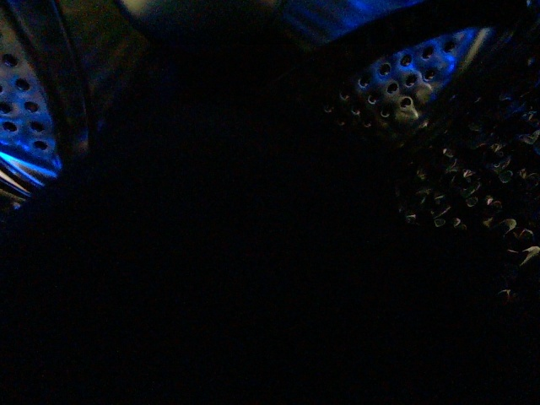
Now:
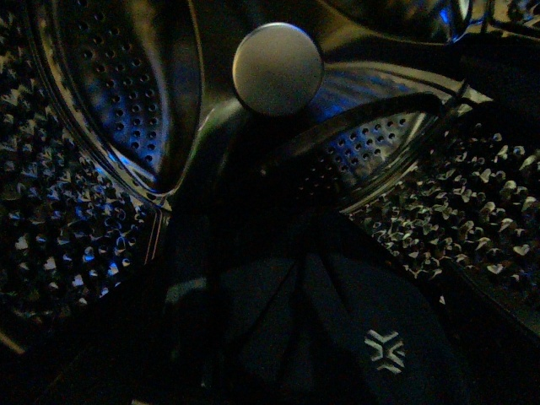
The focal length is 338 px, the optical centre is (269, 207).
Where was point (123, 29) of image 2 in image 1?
out of view
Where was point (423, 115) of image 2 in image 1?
[487, 31]
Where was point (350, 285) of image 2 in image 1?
out of view
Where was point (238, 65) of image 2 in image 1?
out of view
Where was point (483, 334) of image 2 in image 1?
on the gripper
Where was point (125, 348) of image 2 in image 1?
on the gripper
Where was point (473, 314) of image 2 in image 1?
on the gripper
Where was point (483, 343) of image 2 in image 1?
on the gripper
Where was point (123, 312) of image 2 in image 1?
on the gripper
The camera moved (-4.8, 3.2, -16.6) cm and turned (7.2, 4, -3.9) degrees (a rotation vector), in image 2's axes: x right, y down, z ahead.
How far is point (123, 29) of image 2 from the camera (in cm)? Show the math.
Match in image 1: out of view, so can't triangulate
Estimated depth: about 33.6 cm
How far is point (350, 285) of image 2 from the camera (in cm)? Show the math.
Match in image 1: out of view, so can't triangulate
Estimated depth: about 26.1 cm
